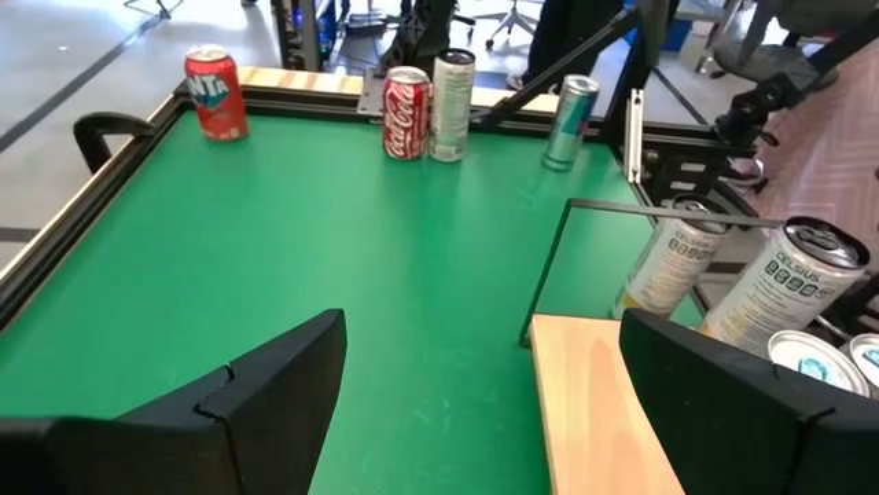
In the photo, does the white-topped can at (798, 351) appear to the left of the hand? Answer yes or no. no
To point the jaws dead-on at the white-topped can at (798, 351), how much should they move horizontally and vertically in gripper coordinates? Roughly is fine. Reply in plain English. The in-plane displacement from the gripper axis to the white-topped can at (798, 351) amounts to 19 centimetres right and 9 centimetres down.
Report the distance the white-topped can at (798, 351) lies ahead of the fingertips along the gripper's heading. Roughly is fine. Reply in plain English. The along-axis distance from the fingertips to the white-topped can at (798, 351) works out to 12 centimetres.
